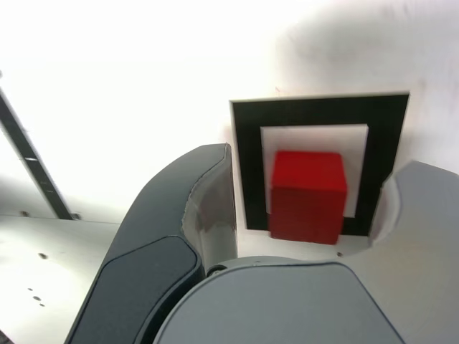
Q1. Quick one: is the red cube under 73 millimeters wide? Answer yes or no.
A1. Yes

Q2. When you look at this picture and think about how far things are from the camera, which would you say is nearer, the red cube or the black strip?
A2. The red cube

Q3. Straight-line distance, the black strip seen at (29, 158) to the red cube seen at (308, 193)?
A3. 230 millimeters

